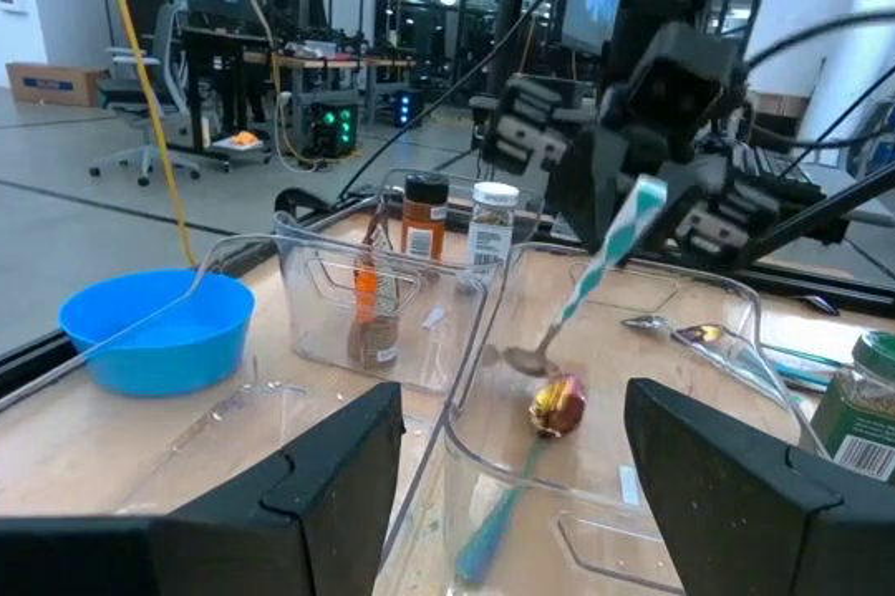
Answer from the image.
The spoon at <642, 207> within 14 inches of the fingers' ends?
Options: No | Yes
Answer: Yes
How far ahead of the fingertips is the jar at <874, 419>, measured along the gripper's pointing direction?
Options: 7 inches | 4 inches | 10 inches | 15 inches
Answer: 7 inches
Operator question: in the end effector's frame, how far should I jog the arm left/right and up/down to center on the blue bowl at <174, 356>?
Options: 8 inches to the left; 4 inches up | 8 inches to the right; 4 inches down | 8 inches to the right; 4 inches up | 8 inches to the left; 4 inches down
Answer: 8 inches to the left; 4 inches down
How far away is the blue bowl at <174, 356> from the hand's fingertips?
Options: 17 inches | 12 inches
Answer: 12 inches
